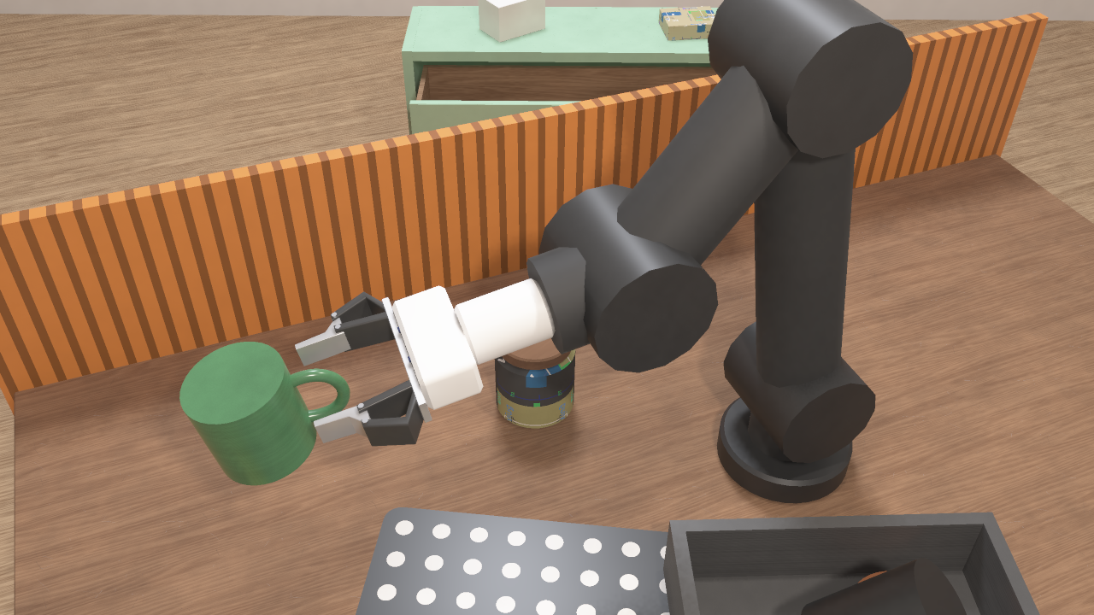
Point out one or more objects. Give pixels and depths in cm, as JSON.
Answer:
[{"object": "jar", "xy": [535, 385], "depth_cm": 106.0}]

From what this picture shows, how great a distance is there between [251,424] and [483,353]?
178mm

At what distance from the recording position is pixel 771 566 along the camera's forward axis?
0.95 meters

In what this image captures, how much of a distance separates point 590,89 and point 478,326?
3.369 feet

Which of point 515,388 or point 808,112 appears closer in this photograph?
point 808,112

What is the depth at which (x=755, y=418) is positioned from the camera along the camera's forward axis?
1.03 m

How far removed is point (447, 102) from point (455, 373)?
2.864 ft

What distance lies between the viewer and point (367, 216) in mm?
1185

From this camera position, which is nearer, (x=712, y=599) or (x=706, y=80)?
(x=712, y=599)

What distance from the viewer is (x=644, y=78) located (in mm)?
1698

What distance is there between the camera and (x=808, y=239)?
2.724 ft

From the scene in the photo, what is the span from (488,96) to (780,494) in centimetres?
95.2

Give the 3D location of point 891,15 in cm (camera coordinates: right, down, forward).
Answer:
(128.3, -108.6, 374.4)

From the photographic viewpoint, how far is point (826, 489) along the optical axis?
1028 mm

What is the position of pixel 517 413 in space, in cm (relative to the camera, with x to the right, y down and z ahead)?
(-3.2, 11.6, 109.4)

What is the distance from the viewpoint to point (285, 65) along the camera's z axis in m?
3.45

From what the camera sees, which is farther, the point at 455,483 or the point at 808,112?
the point at 455,483

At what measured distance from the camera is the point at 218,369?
75.1 centimetres
